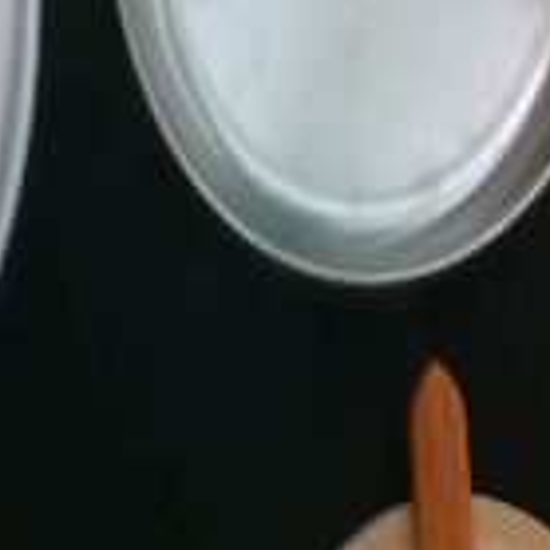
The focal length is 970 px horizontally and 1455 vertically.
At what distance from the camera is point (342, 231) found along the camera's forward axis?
12.52 inches

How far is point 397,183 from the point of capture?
0.321m

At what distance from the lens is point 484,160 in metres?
0.323

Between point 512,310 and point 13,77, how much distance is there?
16.8 cm

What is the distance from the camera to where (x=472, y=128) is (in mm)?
322

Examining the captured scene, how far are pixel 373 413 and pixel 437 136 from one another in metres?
0.064

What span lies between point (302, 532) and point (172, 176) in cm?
8.9

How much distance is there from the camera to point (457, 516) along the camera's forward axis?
31.7 cm

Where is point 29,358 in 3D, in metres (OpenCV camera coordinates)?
(-0.080, 0.018, 0.315)

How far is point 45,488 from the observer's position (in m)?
0.314

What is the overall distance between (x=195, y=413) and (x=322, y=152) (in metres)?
0.071

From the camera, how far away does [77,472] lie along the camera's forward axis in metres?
0.315

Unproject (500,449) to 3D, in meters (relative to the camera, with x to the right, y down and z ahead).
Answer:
(0.073, 0.038, 0.322)

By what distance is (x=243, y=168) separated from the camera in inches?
12.48

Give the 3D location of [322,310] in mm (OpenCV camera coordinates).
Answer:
(16, 8, 320)

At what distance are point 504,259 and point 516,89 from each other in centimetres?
3.7

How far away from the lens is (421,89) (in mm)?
322

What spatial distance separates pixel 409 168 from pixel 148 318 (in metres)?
0.092
